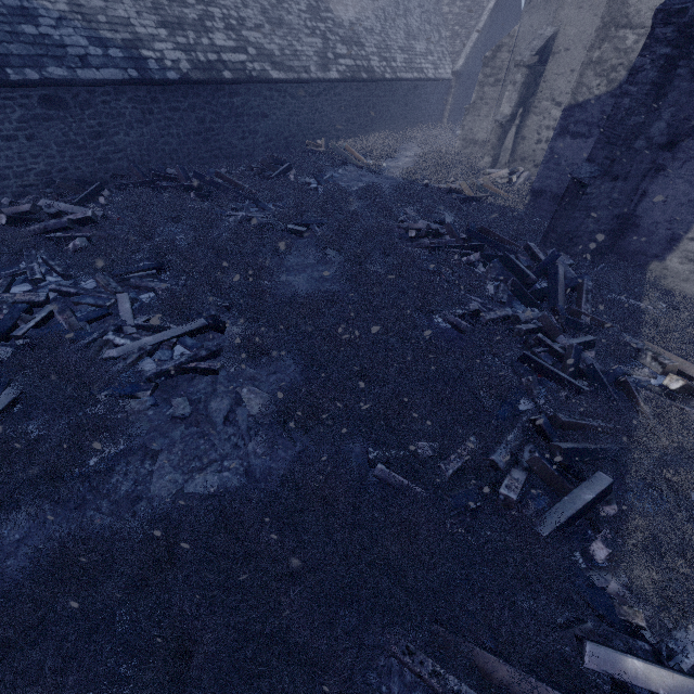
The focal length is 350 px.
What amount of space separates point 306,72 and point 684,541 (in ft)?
58.6

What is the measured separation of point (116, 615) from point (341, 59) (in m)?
20.3

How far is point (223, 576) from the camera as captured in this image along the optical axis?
10.5 ft

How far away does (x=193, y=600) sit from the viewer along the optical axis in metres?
3.20

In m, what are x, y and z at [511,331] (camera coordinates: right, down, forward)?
(2.97, -0.28, 6.27)

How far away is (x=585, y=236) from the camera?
8.74m

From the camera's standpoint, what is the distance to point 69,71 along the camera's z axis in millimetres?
8859

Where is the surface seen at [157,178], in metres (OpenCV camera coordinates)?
(-5.83, -5.19, 10.69)

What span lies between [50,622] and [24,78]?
448 inches

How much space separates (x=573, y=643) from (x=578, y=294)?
6.28 metres

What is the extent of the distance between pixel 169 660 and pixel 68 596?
104 centimetres

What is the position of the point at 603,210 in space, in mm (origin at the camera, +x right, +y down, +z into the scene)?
(6172, -3275, 8352)

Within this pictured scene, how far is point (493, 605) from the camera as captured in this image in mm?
3205

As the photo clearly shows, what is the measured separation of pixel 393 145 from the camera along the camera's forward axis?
17859 millimetres

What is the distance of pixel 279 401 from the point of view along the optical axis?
4.89 meters

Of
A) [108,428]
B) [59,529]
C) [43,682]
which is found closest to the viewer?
[43,682]

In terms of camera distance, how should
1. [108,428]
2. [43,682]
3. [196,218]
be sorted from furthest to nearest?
[196,218], [108,428], [43,682]

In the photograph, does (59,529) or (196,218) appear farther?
(196,218)

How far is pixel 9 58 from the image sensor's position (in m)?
8.15

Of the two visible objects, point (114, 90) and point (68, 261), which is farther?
point (114, 90)

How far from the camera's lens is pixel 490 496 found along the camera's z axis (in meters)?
4.02

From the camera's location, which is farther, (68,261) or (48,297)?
(68,261)

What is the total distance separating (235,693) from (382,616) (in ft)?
4.35
